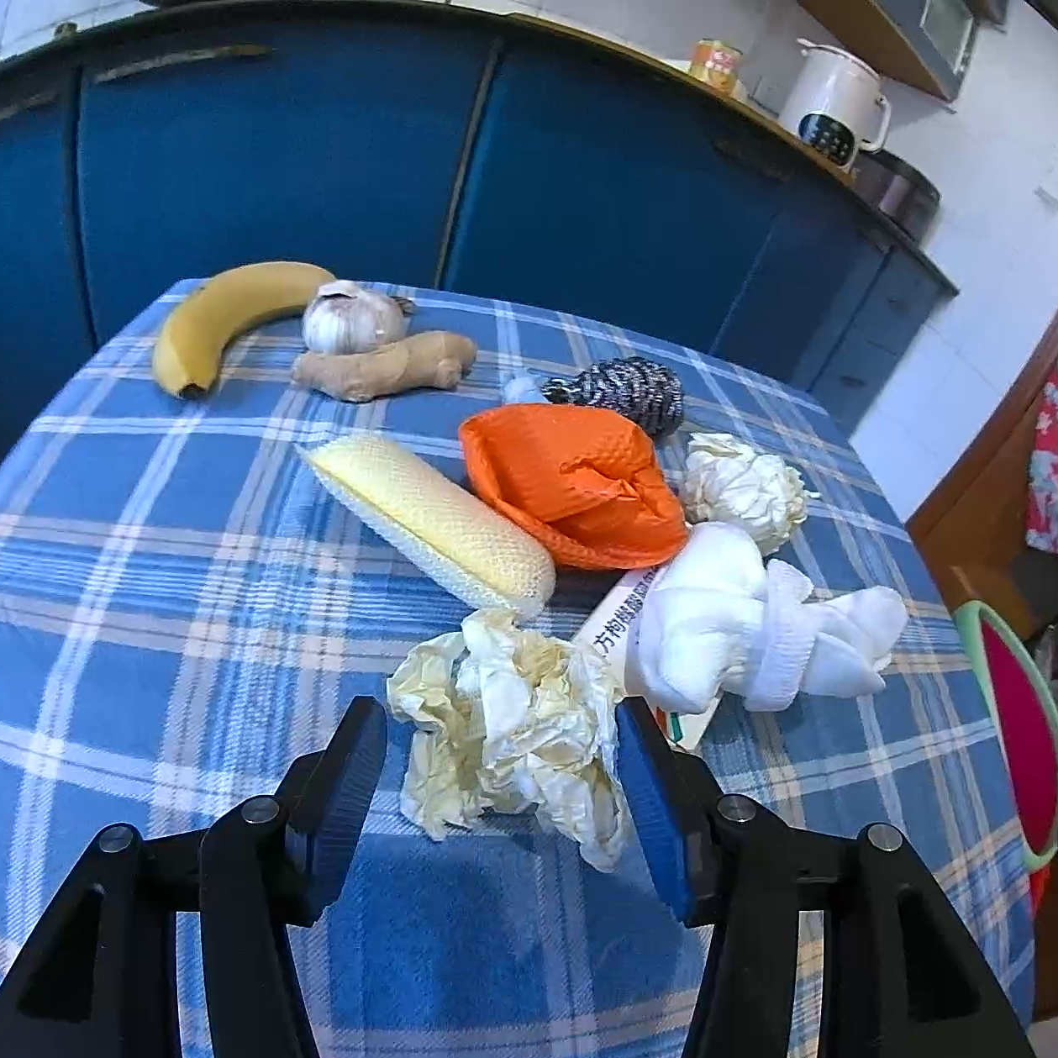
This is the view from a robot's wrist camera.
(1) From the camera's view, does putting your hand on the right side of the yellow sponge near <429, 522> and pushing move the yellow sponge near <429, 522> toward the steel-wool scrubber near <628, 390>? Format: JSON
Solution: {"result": "no"}
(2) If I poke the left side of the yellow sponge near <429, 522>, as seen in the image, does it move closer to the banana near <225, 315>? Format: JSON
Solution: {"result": "no"}
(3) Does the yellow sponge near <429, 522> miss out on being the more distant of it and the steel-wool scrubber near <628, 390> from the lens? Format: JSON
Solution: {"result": "yes"}
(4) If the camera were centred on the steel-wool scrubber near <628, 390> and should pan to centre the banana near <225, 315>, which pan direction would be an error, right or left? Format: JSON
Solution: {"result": "right"}
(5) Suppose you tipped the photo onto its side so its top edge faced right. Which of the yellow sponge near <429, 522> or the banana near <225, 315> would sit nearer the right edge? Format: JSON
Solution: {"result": "the banana"}
